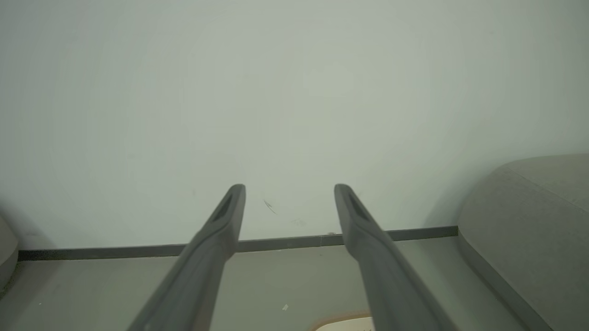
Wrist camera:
In terms of distance from the camera, does the surface at (523, 78) exceed the surface at (541, 150)? Write 1 for yes and 0 for no.
0
what depth is the surface at (179, 22) at
Measure in centimeters. Reply in plain English.
Seen from the camera, the surface at (179, 22) lies at a depth of 43.0 cm.
Guess how far the surface at (54, 55) is from the lens. Measure in centimeters. Reply in plain English.
The range from the camera to the surface at (54, 55) is 43.7 cm.
